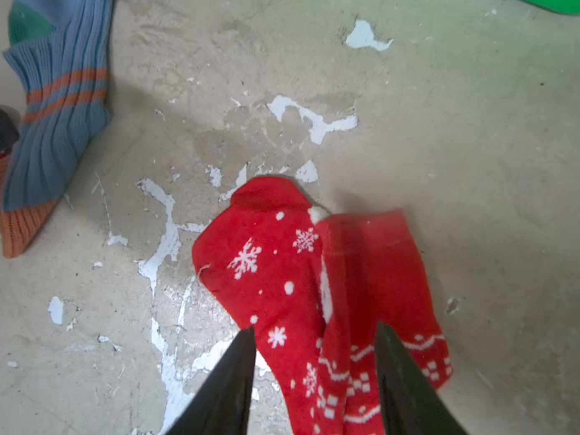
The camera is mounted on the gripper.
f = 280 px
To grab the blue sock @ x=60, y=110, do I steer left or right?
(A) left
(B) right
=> A
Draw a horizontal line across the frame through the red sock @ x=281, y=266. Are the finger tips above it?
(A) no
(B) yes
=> A
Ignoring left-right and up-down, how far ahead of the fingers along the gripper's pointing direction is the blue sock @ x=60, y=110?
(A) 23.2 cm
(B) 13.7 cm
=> B
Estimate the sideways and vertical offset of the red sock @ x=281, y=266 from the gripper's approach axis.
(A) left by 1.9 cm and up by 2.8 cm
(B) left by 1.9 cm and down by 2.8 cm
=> B
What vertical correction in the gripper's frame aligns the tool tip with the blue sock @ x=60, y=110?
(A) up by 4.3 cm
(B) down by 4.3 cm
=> A
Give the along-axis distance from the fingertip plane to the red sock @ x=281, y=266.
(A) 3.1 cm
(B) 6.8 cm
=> B
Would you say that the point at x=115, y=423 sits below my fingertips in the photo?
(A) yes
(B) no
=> A
